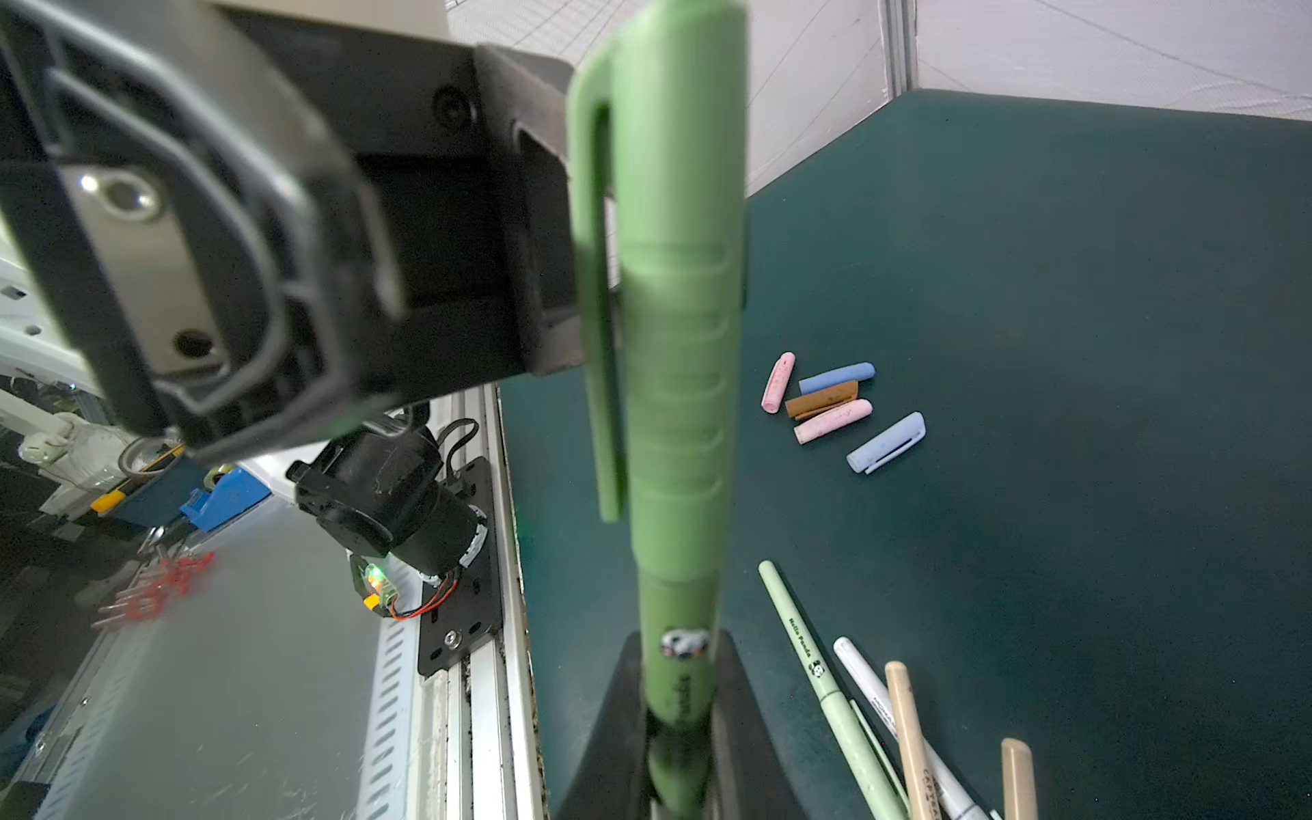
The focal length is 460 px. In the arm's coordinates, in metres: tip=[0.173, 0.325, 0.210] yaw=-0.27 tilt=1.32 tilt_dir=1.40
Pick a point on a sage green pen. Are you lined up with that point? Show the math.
Sage green pen: pixel (677, 616)
Where the gripper would land if it went straight down: (826, 818)
Error right in the picture ≈ 0.014 m (measured in the arm's xy plane; from this camera angle, the point appears left of the landing spot)
Error up in the picture ≈ -0.010 m (measured in the arm's xy plane; from this camera angle, the point appears above the landing spot)
Picture right, in the arm's axes = (cos(yaw), sin(yaw)) = (cos(-0.27), sin(-0.27)) = (0.964, -0.267)
Picture up, in the arm's axes = (-sin(yaw), cos(yaw)) = (0.267, 0.964)
Move = error right × picture right + error up × picture up = 0.014 × (0.964, -0.267) + (-0.010) × (0.267, 0.964) = (0.011, -0.013) m
Goal = tip + move = (0.173, 0.325) + (0.011, -0.013) = (0.184, 0.312) m
Length of the move = √(0.011² + (-0.013)²) = 0.017 m
Lined up (within 0.02 m)? 0.017 < 0.02, so yes
